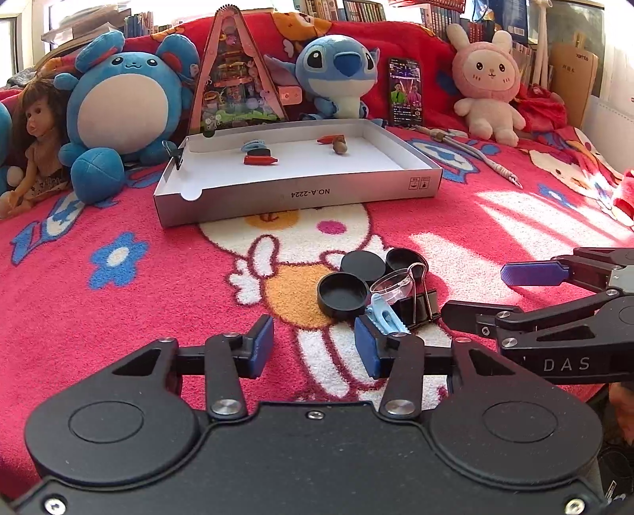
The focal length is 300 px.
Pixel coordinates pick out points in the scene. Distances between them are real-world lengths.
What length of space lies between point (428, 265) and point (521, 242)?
0.126 meters

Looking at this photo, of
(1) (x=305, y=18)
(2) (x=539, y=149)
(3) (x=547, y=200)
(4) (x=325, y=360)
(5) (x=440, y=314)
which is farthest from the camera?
(2) (x=539, y=149)

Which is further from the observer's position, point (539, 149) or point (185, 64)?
point (539, 149)

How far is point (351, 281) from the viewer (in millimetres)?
194

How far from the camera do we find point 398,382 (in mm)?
71

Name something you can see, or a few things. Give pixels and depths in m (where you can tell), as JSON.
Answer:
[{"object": "light blue clip", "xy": [386, 319], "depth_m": 0.170}, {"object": "doll", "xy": [36, 135]}, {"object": "clear little cup", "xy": [392, 285]}, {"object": "black binder clip", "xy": [420, 307], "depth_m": 0.178}, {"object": "triangular toy house", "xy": [234, 79], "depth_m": 0.407}, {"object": "lit phone", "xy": [405, 91], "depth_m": 0.546}]

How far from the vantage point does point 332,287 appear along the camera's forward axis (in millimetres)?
192

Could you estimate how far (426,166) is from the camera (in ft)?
1.060

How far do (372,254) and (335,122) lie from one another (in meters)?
0.315

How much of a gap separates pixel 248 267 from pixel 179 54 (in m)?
0.393

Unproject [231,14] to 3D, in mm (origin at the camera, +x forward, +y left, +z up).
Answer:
(325, 125, 351)

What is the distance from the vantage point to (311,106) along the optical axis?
48.0cm

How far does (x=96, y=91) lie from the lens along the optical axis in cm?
29.0

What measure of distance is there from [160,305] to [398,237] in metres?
0.201

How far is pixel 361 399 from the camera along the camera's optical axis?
0.455ft

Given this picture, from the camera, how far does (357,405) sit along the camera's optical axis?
0.203 feet

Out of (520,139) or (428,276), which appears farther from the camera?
(520,139)

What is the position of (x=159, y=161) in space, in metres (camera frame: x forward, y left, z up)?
(0.404, 0.244, 0.138)
